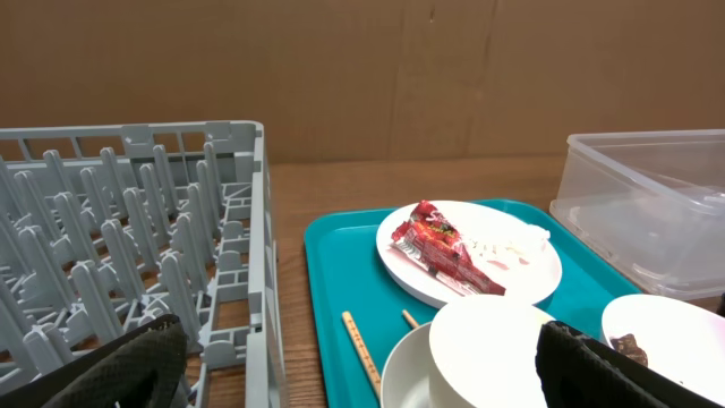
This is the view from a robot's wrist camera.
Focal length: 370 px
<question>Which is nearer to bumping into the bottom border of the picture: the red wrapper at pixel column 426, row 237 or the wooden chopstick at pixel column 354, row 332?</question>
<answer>The wooden chopstick</answer>
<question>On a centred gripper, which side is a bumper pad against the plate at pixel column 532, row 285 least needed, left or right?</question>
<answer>Left</answer>
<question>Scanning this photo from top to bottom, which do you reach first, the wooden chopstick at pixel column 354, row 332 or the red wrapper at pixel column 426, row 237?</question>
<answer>The red wrapper</answer>
